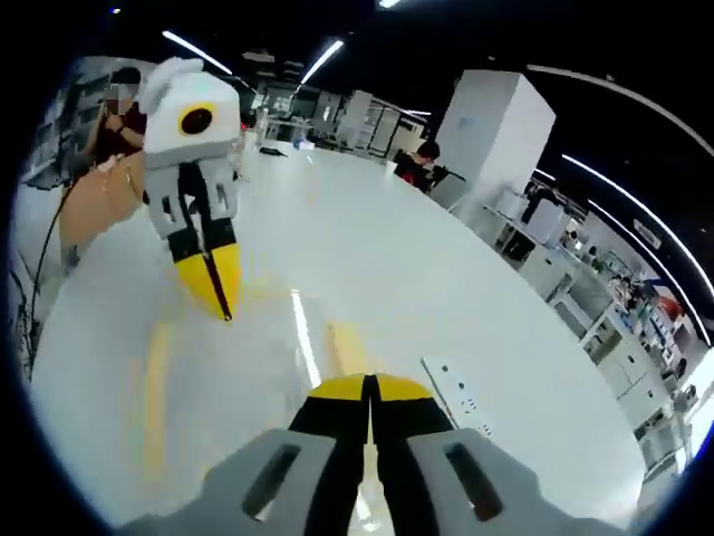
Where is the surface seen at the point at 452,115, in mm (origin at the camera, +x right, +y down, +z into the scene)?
(1282, -2372, 2840)

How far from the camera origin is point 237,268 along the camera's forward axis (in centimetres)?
14.6

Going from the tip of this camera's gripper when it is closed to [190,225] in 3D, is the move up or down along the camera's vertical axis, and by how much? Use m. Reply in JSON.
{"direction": "up", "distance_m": 0.089}

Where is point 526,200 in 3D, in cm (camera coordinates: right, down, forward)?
(176.2, -79.7, 211.5)

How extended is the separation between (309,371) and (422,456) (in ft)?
0.669

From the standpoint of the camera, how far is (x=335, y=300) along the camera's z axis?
331mm

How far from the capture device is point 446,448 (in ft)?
0.167

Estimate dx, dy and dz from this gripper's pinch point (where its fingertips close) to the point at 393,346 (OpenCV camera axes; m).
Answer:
(0.022, 0.042, 0.169)

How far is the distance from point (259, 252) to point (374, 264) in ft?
0.692

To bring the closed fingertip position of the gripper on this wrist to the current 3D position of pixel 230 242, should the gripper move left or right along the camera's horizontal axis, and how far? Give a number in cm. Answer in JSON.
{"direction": "left", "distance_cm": 10.8}

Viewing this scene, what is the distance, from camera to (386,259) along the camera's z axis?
48.0 centimetres

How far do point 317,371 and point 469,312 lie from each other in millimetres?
316

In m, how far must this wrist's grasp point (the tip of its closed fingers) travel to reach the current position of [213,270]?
0.128

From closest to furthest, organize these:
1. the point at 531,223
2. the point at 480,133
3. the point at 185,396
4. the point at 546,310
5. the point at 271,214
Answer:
the point at 185,396, the point at 271,214, the point at 546,310, the point at 531,223, the point at 480,133

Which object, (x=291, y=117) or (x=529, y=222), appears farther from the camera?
(x=291, y=117)

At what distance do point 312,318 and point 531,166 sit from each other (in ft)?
12.510

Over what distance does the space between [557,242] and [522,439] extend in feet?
7.965

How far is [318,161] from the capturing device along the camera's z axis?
108.9cm

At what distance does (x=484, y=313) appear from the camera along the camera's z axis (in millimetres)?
440

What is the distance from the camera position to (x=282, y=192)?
604 mm

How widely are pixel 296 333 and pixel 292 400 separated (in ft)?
0.281

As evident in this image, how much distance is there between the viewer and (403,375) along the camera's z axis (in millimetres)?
263

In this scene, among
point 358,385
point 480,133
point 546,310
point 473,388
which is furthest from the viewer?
point 480,133

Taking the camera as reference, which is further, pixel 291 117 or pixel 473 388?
pixel 291 117

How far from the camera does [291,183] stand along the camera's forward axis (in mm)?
683

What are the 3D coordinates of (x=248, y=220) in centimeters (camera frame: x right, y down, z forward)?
(-24.3, -10.4, 42.8)

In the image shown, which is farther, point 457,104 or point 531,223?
point 457,104
